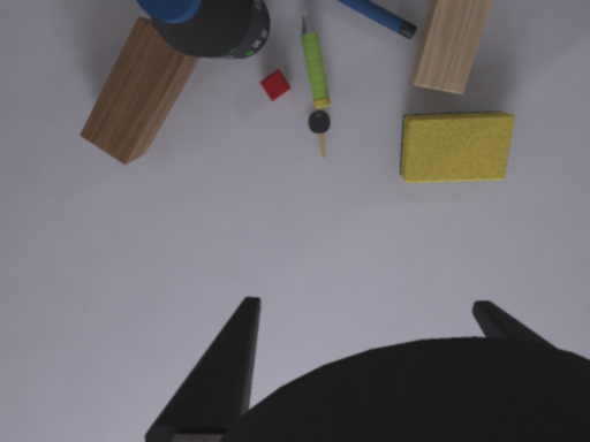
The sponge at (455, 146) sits thirty-seven centimetres from the camera.
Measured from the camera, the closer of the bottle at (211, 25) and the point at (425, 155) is the bottle at (211, 25).
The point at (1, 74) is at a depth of thirty-nine centimetres.
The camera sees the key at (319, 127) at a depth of thirty-nine centimetres.
